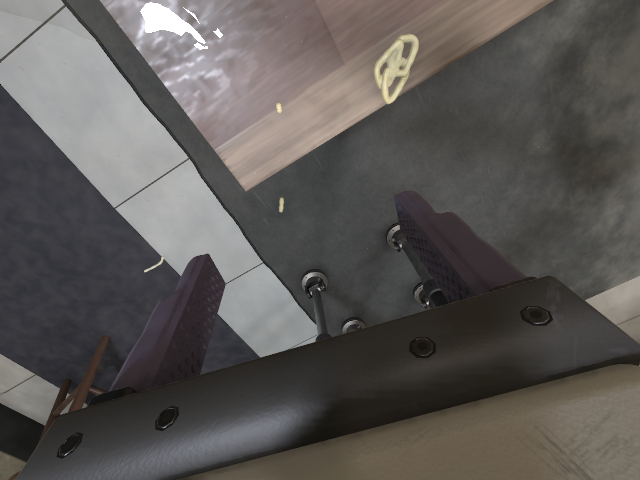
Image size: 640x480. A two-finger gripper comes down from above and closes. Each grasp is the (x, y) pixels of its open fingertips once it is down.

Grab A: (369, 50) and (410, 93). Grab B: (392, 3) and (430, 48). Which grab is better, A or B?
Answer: A

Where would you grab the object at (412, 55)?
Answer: [[373, 44], [415, 87]]

